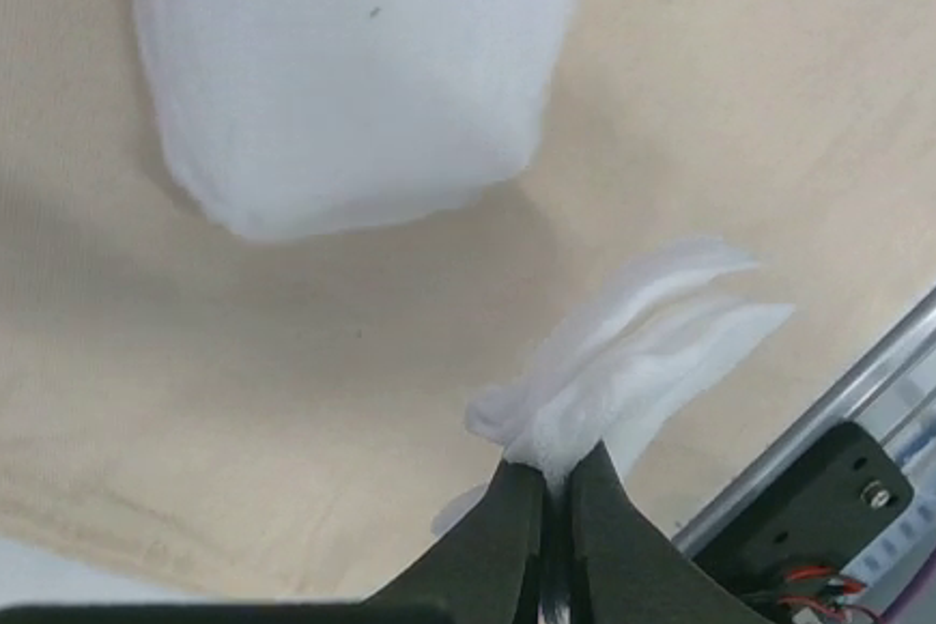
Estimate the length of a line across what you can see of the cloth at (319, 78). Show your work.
True span ≈ 7.6 cm
Opposite edges: (148, 69), (545, 90)
Span in pixels = sqrt((545 - 148)^2 + (90 - 69)^2) = 398 px
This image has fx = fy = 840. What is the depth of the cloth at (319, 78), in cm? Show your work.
Distance from the camera = focal length * true span / span in pixels = 840 * 7.6 / 398 = 16.0 cm
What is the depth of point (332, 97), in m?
0.160
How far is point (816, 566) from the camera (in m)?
0.346
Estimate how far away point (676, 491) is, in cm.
28.2
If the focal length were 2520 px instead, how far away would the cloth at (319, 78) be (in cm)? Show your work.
Distance from the camera = focal length * true span / span in pixels = 2520 * 7.6 / 398 = 48.1 cm
